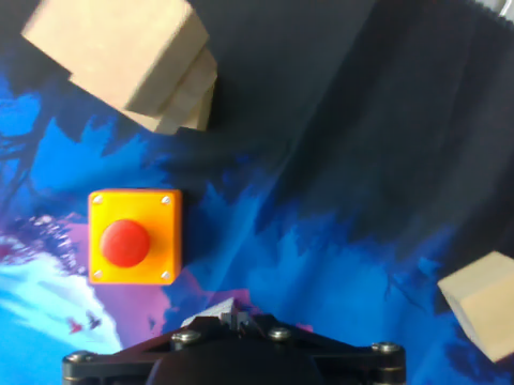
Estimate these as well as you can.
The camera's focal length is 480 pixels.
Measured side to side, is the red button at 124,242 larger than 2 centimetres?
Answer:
Yes
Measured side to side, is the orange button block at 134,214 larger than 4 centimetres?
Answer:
Yes
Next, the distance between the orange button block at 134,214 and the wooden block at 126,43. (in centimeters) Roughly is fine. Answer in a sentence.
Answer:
In the real scene, the orange button block at 134,214 and the wooden block at 126,43 are separated by 21 centimetres, point to point.
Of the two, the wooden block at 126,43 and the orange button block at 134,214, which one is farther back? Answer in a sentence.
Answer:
Of the wooden block at 126,43 and the orange button block at 134,214, the one farther from the camera is the orange button block.
